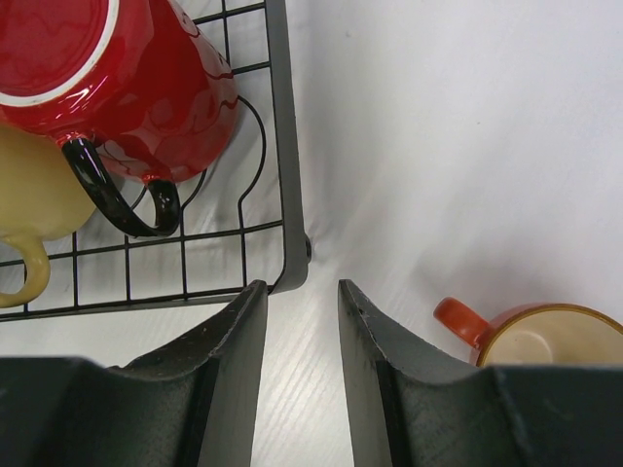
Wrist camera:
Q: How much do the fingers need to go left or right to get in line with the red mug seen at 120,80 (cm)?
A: Left: 6.3 cm
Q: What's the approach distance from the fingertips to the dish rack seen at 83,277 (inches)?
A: 2.4 in
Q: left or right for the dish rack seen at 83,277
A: Left
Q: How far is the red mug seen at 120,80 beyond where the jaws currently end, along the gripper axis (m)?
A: 0.047 m
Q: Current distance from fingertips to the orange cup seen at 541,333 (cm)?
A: 12.7 cm
